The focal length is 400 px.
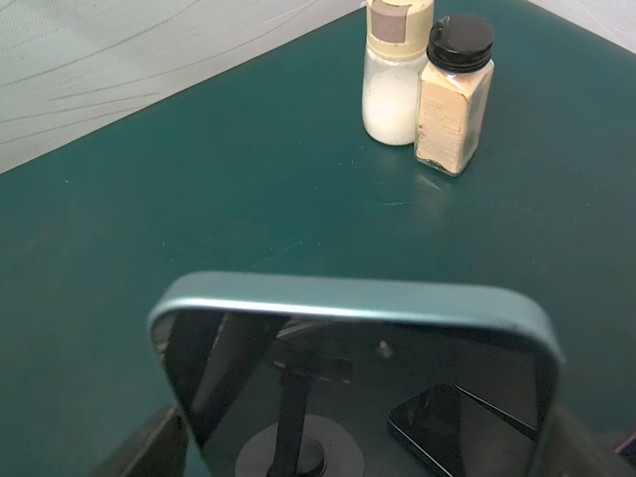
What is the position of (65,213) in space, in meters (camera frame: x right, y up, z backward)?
(-0.208, 0.022, -0.357)

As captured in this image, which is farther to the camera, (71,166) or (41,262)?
(71,166)

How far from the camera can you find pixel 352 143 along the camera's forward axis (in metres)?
0.353

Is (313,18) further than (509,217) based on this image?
Yes

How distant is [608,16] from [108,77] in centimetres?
53.7

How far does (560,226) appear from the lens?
0.278 metres

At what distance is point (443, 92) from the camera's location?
0.257m

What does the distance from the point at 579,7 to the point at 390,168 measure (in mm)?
310

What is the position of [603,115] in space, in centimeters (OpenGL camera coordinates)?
(26.1, 10.5, -32.7)

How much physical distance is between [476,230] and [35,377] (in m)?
0.311

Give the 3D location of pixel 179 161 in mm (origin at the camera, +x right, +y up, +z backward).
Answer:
(-123, 68, -373)

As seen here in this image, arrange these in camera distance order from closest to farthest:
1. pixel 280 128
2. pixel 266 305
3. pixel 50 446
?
pixel 266 305 < pixel 50 446 < pixel 280 128

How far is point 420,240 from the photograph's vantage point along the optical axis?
290 mm

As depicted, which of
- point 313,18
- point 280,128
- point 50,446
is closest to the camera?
point 50,446

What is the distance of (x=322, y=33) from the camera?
45.5cm

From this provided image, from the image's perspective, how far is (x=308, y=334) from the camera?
67 mm

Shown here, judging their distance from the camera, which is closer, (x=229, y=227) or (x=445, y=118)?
(x=445, y=118)

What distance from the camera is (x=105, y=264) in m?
0.324

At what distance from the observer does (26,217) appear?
1.186 ft

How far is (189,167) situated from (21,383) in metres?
0.183

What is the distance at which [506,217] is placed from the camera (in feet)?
0.947

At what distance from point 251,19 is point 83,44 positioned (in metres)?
0.174

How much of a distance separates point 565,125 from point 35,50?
48.5 centimetres
